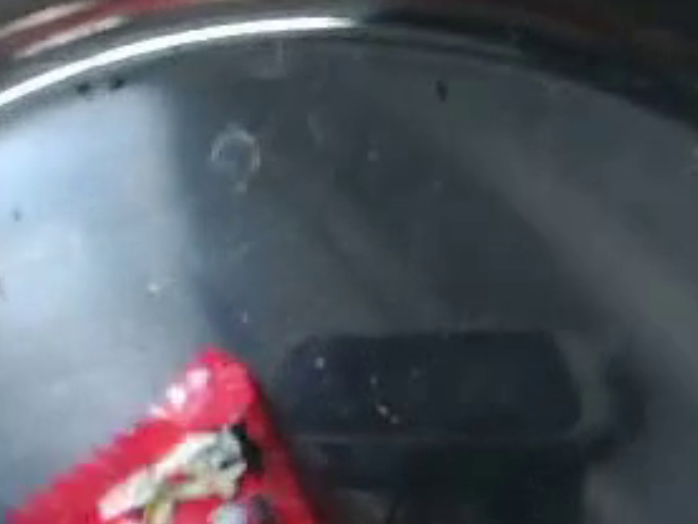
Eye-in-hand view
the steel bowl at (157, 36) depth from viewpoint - 6 in
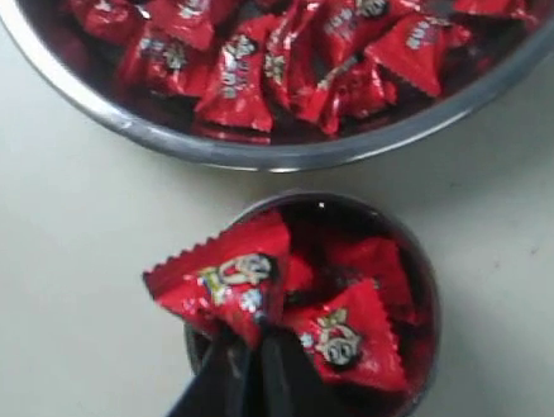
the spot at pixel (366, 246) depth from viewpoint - 7 in
